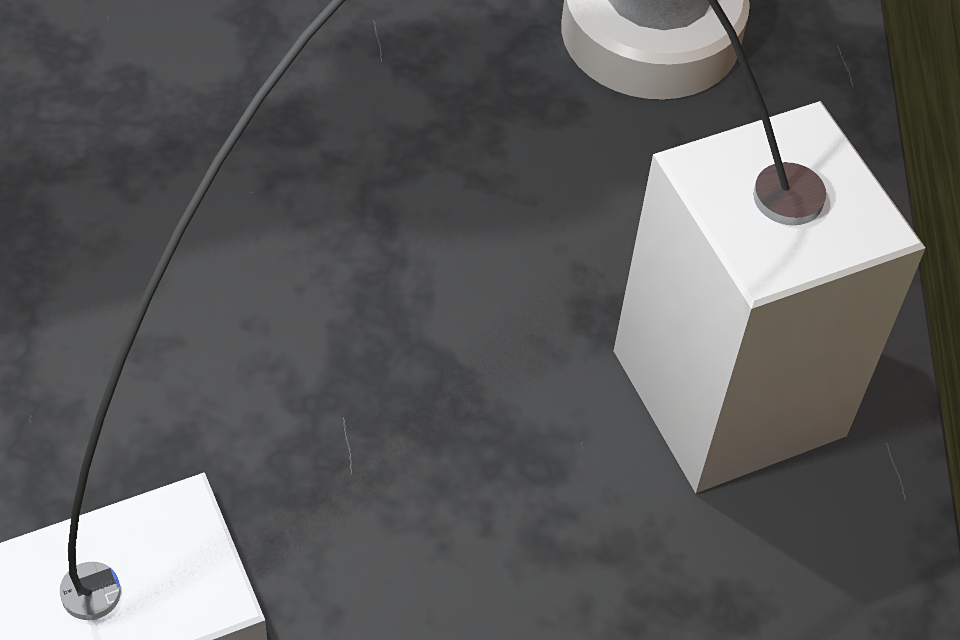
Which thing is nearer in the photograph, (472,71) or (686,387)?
(686,387)

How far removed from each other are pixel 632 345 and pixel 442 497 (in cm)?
11.4

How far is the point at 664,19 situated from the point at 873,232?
0.25 m

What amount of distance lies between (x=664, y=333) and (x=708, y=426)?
46 mm

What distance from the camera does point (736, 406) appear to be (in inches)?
30.56

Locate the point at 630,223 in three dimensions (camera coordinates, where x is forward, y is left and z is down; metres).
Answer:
(0.921, -0.076, -0.049)

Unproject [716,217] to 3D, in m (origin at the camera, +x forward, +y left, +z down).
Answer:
(0.734, -0.095, -0.041)

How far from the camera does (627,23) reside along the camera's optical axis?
95.3 cm

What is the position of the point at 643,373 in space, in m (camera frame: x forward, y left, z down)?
(0.845, -0.076, 0.025)

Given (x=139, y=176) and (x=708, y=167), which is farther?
(x=139, y=176)

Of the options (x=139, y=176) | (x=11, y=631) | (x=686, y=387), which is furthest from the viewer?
(x=139, y=176)

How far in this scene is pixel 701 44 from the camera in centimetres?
94.7

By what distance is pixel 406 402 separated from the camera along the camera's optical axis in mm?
853

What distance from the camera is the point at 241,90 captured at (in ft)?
3.15

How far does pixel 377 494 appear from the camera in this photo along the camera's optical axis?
0.82m

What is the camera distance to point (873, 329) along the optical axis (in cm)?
77.3

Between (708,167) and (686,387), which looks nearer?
(708,167)

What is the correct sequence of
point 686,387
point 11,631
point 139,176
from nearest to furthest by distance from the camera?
point 11,631 < point 686,387 < point 139,176

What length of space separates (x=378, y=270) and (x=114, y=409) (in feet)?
0.48

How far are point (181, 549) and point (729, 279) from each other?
25.7 centimetres

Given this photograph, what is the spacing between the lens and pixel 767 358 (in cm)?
75.2

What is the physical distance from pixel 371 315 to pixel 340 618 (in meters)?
0.16

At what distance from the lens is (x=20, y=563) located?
763 mm
